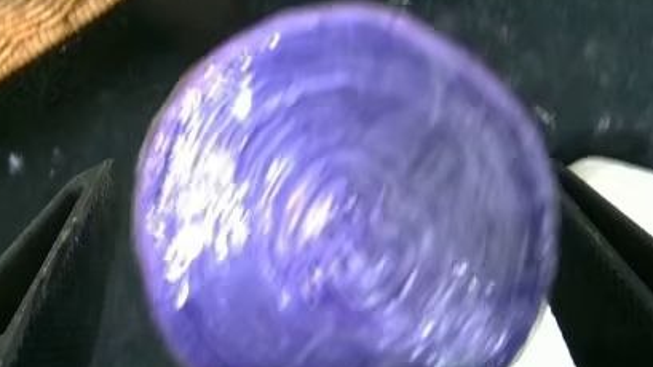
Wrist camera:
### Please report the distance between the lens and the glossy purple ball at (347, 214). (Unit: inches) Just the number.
2.8

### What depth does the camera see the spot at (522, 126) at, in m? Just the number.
0.076

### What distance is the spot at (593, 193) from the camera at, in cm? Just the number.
10.5

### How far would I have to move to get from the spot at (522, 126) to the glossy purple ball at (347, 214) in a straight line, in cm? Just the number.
2.8

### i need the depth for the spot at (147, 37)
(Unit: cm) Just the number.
17.1

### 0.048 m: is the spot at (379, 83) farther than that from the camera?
Yes.

